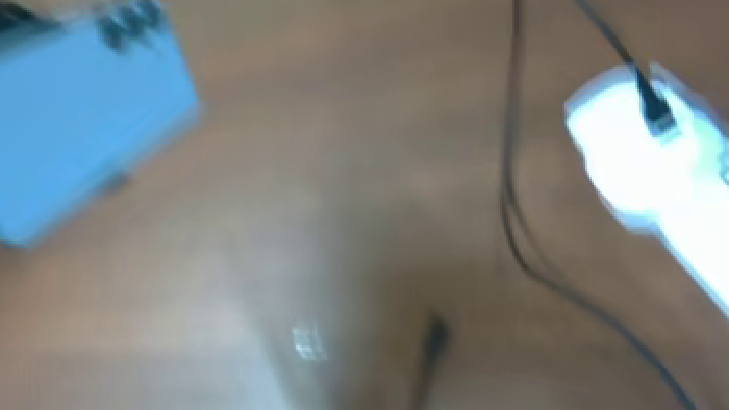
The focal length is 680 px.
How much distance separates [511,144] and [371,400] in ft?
0.702

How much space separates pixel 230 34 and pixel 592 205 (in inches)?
19.72

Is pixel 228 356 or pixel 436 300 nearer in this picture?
pixel 436 300

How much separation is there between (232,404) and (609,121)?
339 millimetres

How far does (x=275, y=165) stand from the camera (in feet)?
2.107

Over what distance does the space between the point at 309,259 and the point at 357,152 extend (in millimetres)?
105

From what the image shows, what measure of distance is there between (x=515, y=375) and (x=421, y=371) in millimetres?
63

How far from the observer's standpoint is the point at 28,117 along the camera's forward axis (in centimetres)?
26.9

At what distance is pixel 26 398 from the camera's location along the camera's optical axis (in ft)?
2.110

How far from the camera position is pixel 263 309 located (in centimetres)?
55.1

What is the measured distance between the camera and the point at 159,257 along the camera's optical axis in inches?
25.85

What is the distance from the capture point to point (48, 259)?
76.0 cm

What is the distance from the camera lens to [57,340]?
0.668 m

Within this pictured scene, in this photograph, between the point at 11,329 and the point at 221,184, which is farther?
the point at 11,329

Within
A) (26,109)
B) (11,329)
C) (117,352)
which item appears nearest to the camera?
(26,109)

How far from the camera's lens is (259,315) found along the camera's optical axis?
549mm

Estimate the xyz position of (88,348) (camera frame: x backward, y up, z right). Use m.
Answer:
(-0.635, -0.139, -0.267)

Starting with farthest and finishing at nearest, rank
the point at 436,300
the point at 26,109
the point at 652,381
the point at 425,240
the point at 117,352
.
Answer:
1. the point at 117,352
2. the point at 425,240
3. the point at 436,300
4. the point at 652,381
5. the point at 26,109

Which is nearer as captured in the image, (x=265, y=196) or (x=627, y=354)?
(x=627, y=354)

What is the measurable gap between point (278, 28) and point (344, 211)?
1.012 feet

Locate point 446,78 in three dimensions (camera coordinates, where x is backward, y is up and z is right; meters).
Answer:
(-0.589, 0.109, 0.070)

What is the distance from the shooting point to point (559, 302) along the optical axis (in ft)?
1.407

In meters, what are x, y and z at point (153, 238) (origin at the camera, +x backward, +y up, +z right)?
(-0.678, -0.034, -0.217)
